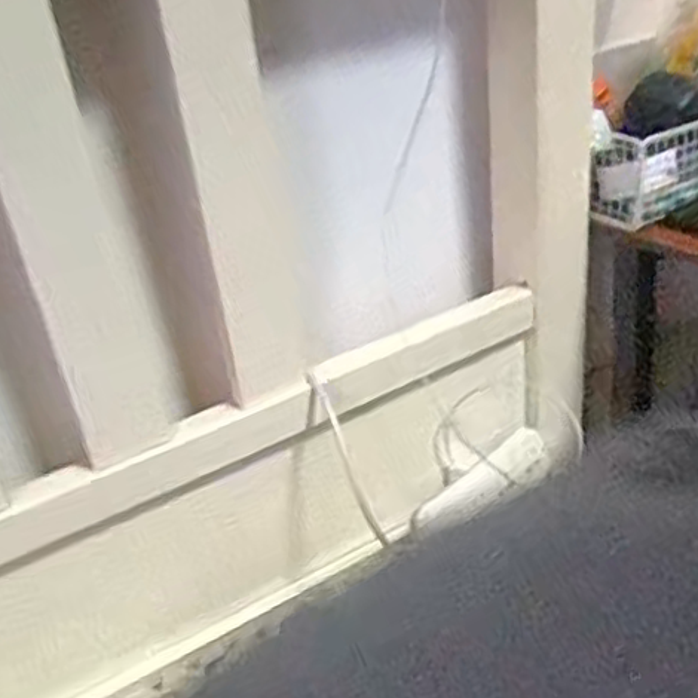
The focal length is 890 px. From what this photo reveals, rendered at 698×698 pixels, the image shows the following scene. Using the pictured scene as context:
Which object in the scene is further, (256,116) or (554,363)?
(554,363)

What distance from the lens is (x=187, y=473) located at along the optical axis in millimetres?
744

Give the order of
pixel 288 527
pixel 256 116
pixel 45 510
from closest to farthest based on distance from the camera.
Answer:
pixel 45 510 < pixel 256 116 < pixel 288 527

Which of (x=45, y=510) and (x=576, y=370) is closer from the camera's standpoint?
(x=45, y=510)

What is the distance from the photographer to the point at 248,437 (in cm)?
76.3

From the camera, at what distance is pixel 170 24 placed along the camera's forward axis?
614mm

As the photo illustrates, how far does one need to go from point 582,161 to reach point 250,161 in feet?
1.018

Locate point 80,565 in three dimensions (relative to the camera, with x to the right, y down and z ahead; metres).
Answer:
(-0.218, 0.177, 0.729)

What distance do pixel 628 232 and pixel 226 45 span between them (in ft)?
1.376

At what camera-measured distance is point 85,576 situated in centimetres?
73.9

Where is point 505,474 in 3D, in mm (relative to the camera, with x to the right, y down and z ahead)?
(158, 127, 885)

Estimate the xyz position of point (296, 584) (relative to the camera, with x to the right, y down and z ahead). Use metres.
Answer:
(-0.053, 0.236, 0.882)

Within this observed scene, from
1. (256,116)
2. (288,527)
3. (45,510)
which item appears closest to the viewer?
(45,510)

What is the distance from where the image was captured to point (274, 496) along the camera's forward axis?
0.820 meters

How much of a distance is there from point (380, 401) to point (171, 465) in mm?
212

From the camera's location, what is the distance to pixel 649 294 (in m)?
0.857

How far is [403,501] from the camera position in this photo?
36.14 inches

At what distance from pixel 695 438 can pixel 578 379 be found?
133mm

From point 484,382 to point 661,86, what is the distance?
37.2 centimetres

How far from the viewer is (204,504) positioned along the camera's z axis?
773 millimetres

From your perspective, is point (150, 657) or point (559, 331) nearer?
point (150, 657)

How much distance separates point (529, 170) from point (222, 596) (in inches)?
20.29

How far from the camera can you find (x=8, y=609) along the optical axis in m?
0.709
